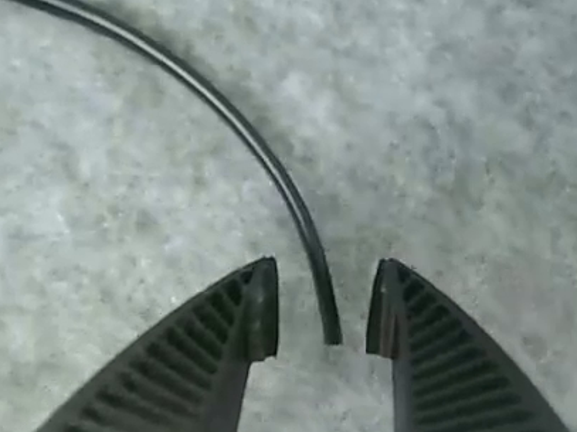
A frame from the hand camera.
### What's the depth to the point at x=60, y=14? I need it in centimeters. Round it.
12

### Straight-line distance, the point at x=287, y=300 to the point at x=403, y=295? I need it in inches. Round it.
1

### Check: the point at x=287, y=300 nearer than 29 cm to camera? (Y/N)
Y.

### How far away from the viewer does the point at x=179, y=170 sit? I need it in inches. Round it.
5

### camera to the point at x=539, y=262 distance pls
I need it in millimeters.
137

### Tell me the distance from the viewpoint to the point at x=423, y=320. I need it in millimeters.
109

